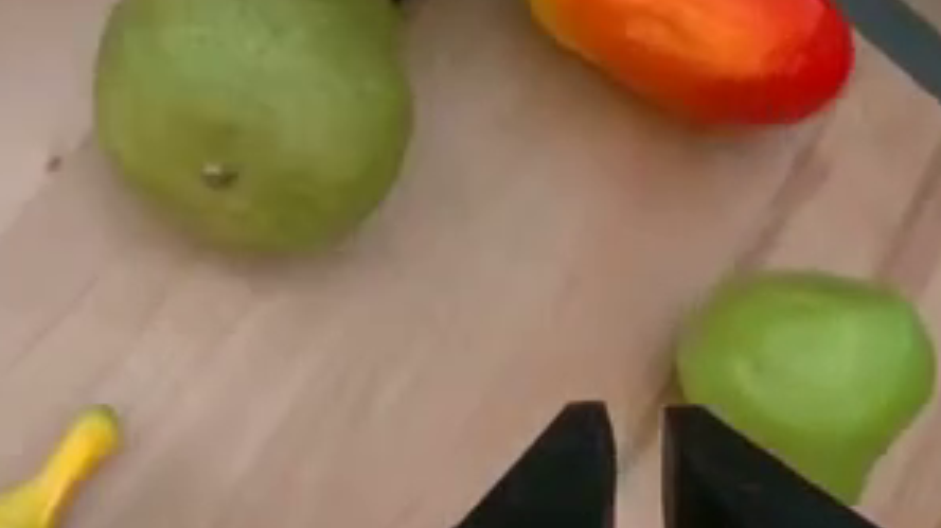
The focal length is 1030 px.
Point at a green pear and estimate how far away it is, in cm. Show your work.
Position in the image: (802, 361)
Edge pixels: (714, 293), (907, 422)
Size in pixels = √((907 − 714)² + (422 − 293)²) = 232 px
True size ≈ 6.6 cm
Depth = focal length × true size / size in pixels = 1030 × 6.6 / 232 = 29.3 cm
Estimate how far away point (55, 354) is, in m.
0.279
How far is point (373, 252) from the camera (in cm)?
31.5
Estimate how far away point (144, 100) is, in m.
0.238
